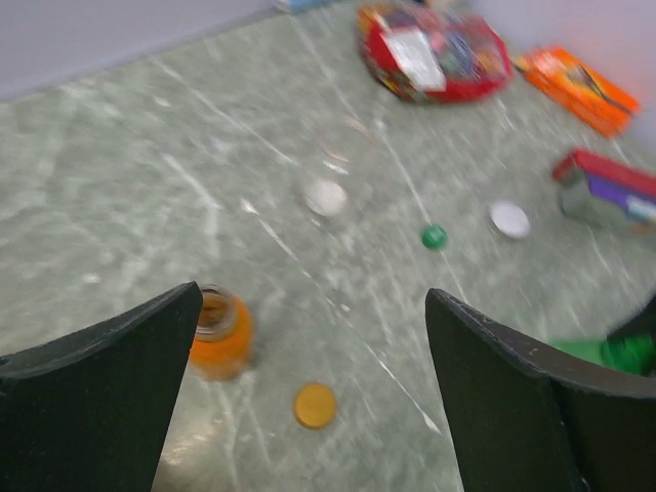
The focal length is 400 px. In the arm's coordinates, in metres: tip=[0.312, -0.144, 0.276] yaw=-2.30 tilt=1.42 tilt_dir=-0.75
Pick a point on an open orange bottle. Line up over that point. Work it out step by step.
Open orange bottle: at (218, 335)
Where the gripper would land: (277, 409)
Error right in the picture: about -0.050 m
Error up in the picture: about 0.034 m
Picture right, in the arm's axes = (cos(yaw), sin(yaw)) = (cos(-2.30), sin(-2.30)) = (-0.666, -0.746)
Picture up, in the arm's axes = (-sin(yaw), cos(yaw)) = (0.746, -0.666)
Move = error right * picture right + error up * picture up = -0.050 * (-0.666, -0.746) + 0.034 * (0.746, -0.666) = (0.059, 0.015) m
New position = tip + move = (0.312, -0.144) + (0.059, 0.015) = (0.371, -0.129) m
Distance to move = sqrt(0.059^2 + 0.015^2) = 0.061 m
Lined up already (within 0.02 m)? 0.061 >= 0.02, so no
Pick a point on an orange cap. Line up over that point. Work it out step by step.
Orange cap: at (315, 405)
Where the gripper would land: (277, 409)
Error right in the picture: about 0.034 m
Error up in the picture: about 0.004 m
Picture right, in the arm's axes = (cos(yaw), sin(yaw)) = (cos(-2.30), sin(-2.30)) = (-0.666, -0.746)
Picture up, in the arm's axes = (-sin(yaw), cos(yaw)) = (0.746, -0.666)
Move = error right * picture right + error up * picture up = 0.034 * (-0.666, -0.746) + 0.004 * (0.746, -0.666) = (-0.020, -0.028) m
New position = tip + move = (0.312, -0.144) + (-0.020, -0.028) = (0.292, -0.172) m
Distance to move = sqrt((-0.020)^2 + (-0.028)^2) = 0.034 m
Lined up already (within 0.02 m)? 0.034 >= 0.02, so no
